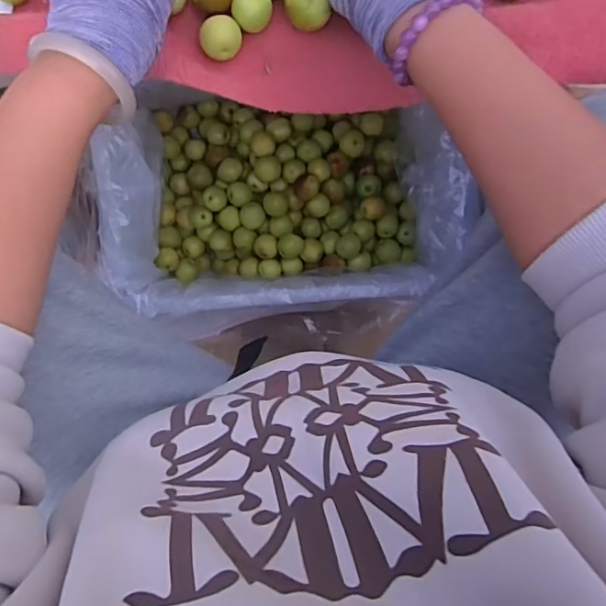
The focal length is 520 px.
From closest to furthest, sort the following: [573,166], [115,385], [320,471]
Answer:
1. [320,471]
2. [573,166]
3. [115,385]

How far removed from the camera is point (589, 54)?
1.375 feet

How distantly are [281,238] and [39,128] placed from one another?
0.388 m

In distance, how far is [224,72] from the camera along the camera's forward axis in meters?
0.431

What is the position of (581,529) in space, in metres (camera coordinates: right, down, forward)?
(0.110, 0.090, 0.209)

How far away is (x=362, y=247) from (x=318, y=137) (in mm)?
162

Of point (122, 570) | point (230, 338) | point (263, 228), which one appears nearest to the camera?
point (122, 570)

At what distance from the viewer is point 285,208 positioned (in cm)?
66.6

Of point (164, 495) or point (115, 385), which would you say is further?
point (115, 385)

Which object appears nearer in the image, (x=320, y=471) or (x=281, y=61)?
(x=320, y=471)

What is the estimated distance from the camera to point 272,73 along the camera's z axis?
446 mm

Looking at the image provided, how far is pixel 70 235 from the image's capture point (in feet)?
1.959

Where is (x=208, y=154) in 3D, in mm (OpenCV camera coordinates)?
(-129, -203, 708)

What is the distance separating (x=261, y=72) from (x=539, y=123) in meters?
0.241

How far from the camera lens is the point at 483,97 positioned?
31.7 cm

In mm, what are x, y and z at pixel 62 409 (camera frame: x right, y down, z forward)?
(-177, 78, 380)

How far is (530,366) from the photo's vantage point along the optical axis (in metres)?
0.396

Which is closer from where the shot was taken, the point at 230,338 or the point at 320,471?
the point at 320,471

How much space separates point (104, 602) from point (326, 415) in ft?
0.418

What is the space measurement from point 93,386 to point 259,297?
0.792 ft

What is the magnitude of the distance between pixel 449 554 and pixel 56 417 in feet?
0.962

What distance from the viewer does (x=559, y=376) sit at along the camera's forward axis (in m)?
0.309

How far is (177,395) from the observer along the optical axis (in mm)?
443
